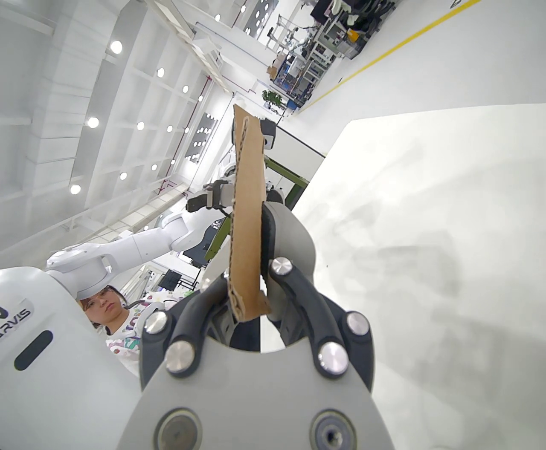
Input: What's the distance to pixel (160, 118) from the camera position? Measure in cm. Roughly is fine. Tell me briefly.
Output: Looking through the camera, pixel (160, 118) is about 543 cm away.
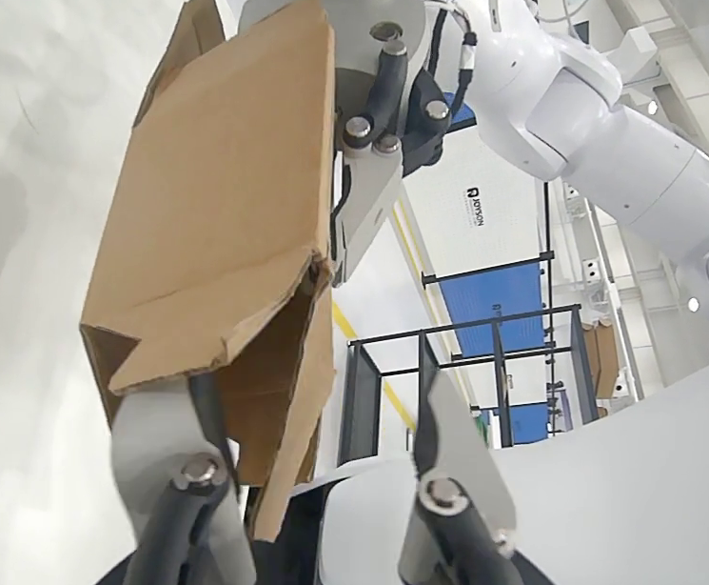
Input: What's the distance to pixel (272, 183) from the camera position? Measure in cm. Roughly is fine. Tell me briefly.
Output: Looking through the camera, pixel (272, 183) is about 12 cm away.
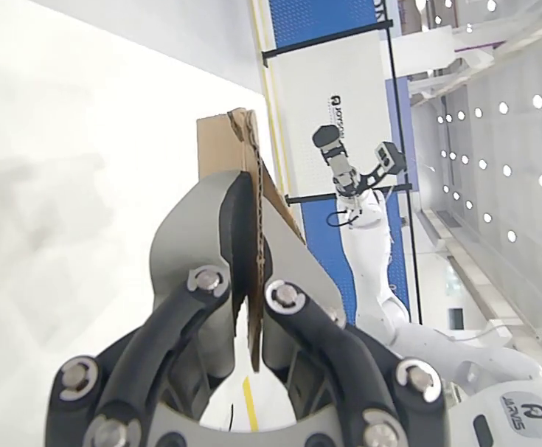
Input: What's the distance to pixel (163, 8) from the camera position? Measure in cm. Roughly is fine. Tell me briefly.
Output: Looking through the camera, pixel (163, 8) is about 165 cm away.
